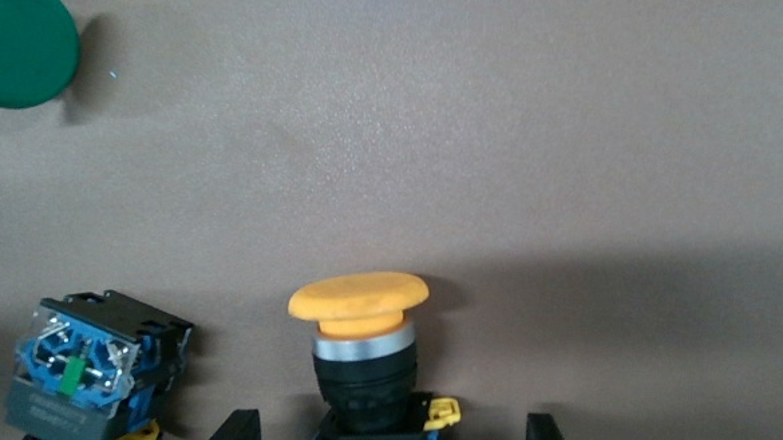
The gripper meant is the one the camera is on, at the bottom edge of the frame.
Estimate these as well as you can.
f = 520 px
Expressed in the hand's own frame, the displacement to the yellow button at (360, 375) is 0.008 m left, 0.027 m up and 0.022 m back.
